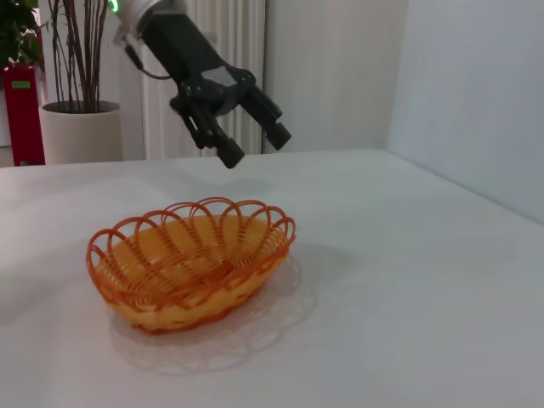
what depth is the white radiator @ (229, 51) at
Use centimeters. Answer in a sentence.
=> From the lens, the white radiator @ (229, 51) is about 152.8 centimeters away.
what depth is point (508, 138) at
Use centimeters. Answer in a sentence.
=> From the lens, point (508, 138) is about 61.1 centimeters away.
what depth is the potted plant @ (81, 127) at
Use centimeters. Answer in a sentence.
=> From the lens, the potted plant @ (81, 127) is about 184.8 centimeters away.
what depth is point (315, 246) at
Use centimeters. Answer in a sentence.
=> From the lens, point (315, 246) is about 48.5 centimeters away.
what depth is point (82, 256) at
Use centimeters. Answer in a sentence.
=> From the lens, point (82, 256) is about 44.3 centimeters away.
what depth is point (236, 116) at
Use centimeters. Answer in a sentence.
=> From the lens, point (236, 116) is about 167.1 centimeters away.
